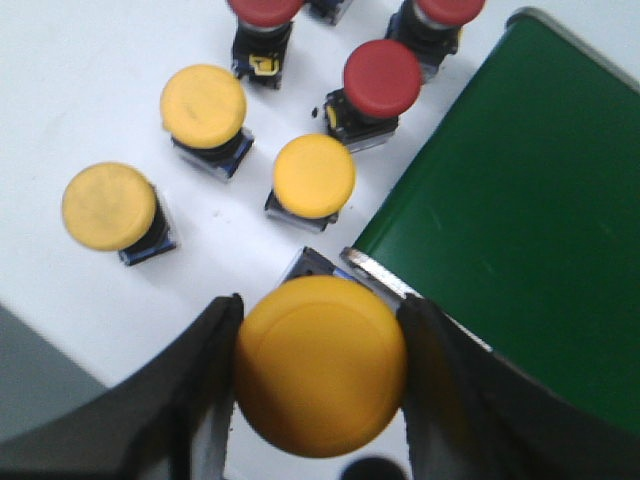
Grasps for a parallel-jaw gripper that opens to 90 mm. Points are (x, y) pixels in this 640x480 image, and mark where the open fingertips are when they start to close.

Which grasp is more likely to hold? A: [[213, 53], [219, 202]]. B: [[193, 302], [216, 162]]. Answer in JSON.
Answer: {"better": "A", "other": "finger_hits_object"}

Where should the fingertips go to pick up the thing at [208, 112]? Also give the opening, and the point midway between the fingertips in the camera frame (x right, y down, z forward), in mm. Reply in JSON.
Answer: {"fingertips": [[151, 143], [268, 109]], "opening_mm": 61, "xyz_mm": [-56, -47, 251]}

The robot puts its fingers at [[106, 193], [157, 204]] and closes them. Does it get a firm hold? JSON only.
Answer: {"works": false, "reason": "too_narrow"}

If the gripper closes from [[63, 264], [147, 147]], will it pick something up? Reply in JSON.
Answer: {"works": true}

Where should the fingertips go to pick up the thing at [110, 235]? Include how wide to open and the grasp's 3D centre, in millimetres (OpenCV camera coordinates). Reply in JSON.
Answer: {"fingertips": [[91, 272], [160, 162]], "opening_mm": 62, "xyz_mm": [-94, -1, 239]}

